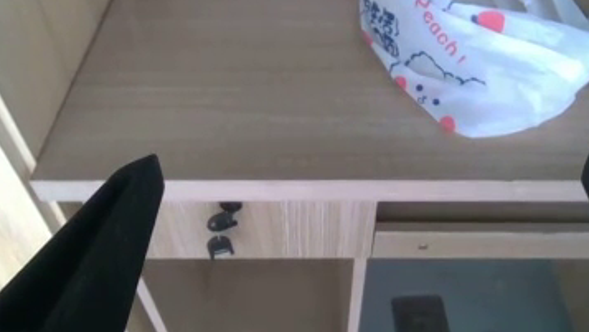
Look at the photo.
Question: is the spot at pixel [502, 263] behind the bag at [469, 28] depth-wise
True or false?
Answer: True

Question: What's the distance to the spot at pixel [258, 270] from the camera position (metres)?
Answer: 1.008

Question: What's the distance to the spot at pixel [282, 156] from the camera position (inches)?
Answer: 19.0

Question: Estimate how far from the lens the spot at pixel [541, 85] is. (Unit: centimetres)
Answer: 45.6

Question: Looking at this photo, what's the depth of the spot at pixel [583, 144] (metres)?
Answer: 0.488

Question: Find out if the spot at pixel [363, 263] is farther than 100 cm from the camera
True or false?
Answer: False

